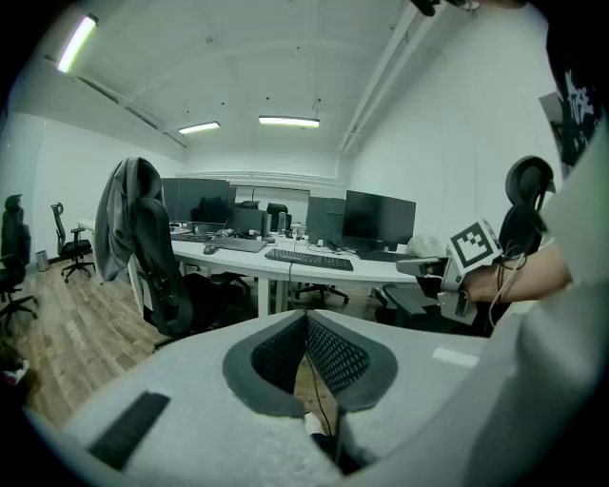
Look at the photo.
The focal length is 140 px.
| camera proximity the keyboard near column 309, row 259 vs the surface at column 429, row 164 | The keyboard near column 309, row 259 |
| the surface at column 394, row 201 depth | 100.6 centimetres |
